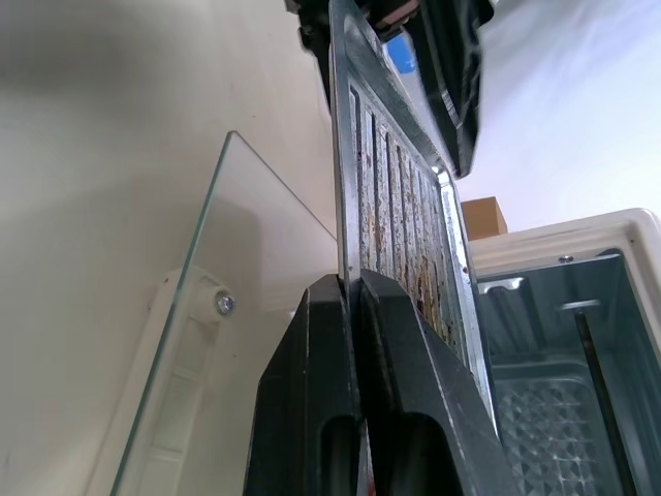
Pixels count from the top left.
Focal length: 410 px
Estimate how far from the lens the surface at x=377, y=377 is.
approx. 6.4 centimeters

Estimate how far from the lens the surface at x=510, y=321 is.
approx. 32.0 centimeters

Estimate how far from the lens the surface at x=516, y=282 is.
approx. 27.7 centimeters

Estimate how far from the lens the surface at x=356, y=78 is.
approx. 14.4 centimeters

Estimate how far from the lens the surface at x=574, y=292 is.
approx. 27.2 centimeters

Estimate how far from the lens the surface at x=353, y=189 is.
approx. 10.0 centimeters

